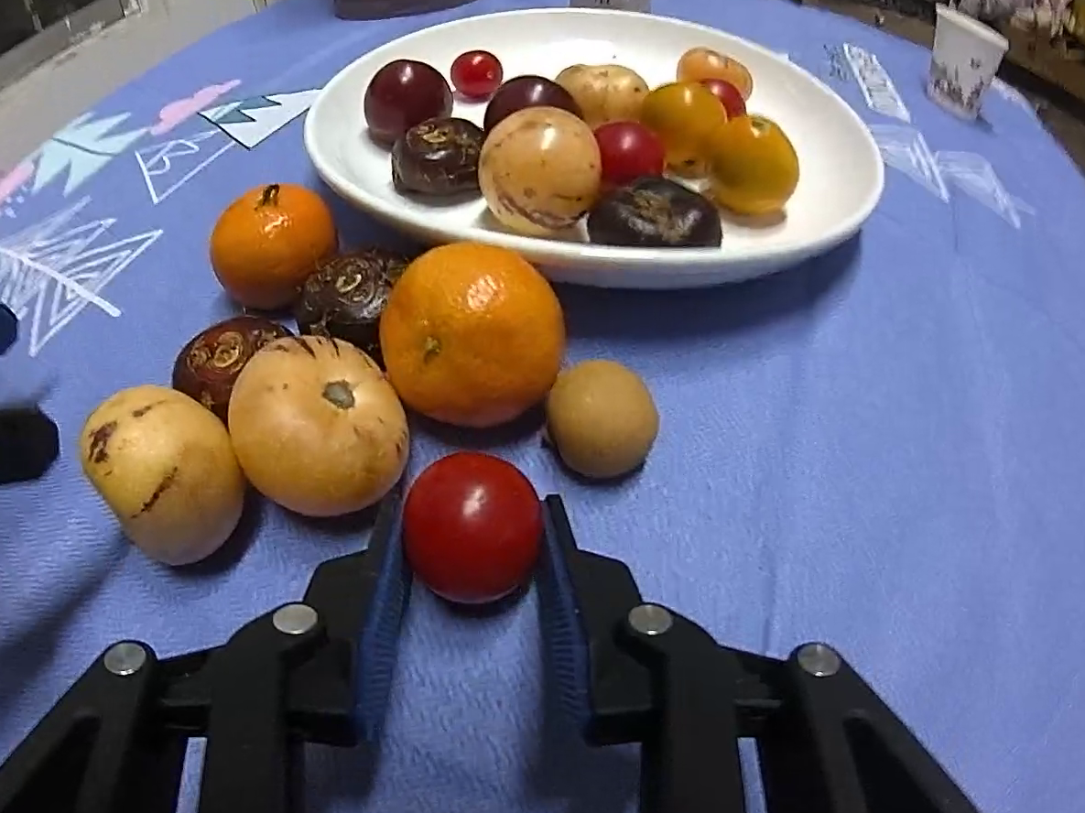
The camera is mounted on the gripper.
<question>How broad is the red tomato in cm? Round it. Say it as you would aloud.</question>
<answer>Three centimetres</answer>
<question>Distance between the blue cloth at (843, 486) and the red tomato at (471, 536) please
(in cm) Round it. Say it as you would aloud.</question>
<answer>Eleven centimetres</answer>
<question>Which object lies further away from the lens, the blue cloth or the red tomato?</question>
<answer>The blue cloth</answer>
